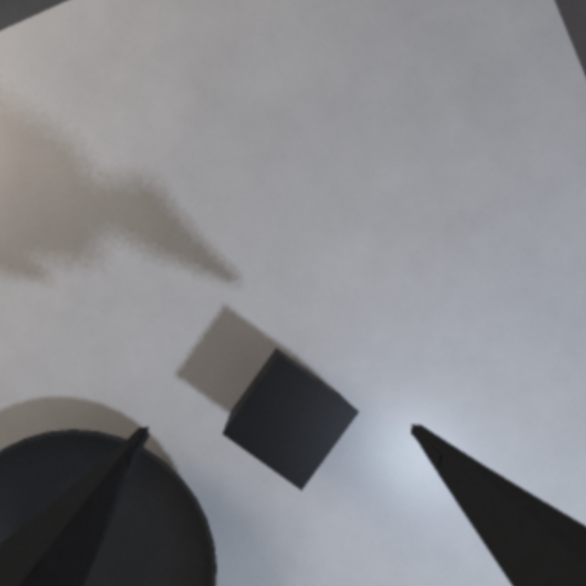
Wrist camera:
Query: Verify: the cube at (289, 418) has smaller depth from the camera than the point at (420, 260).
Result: yes
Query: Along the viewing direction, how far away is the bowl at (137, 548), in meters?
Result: 0.227
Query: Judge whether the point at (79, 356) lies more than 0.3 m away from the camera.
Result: no
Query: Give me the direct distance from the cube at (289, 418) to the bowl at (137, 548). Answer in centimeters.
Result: 15.4
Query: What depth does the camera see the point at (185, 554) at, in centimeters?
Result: 22.3
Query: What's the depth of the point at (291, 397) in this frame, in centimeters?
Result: 19.6
